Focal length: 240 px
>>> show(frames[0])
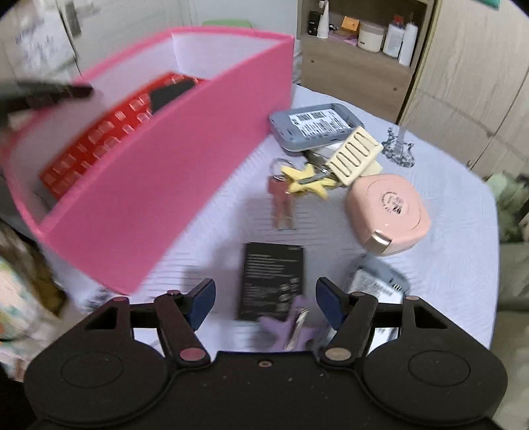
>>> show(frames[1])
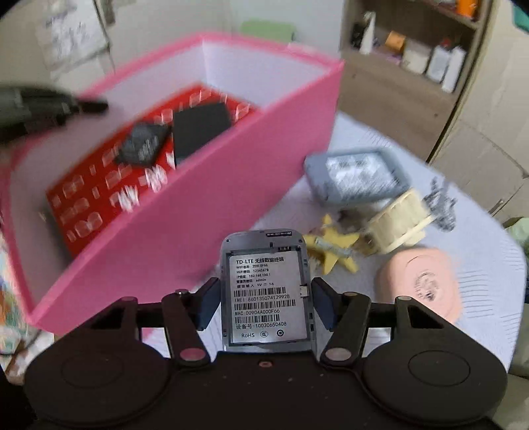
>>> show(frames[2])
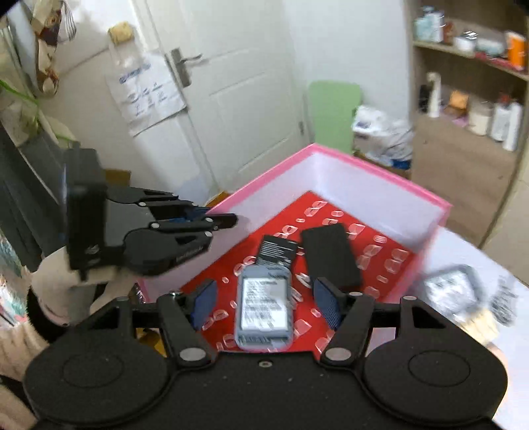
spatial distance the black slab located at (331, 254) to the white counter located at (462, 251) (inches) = 8.8
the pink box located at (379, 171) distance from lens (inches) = 10.9
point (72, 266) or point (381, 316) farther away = point (72, 266)
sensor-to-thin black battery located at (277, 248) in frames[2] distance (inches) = 12.9
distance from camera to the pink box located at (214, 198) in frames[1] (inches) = 6.0
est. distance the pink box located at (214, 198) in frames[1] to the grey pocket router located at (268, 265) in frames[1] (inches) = 2.1
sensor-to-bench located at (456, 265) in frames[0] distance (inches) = 7.7
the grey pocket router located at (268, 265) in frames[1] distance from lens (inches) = 5.5
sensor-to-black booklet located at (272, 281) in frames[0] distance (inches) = 7.3
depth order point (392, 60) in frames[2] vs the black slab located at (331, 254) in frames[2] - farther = point (392, 60) in frames[2]
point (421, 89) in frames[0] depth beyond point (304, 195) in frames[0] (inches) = 17.4
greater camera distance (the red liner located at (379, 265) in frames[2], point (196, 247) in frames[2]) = red liner located at (379, 265) in frames[2]
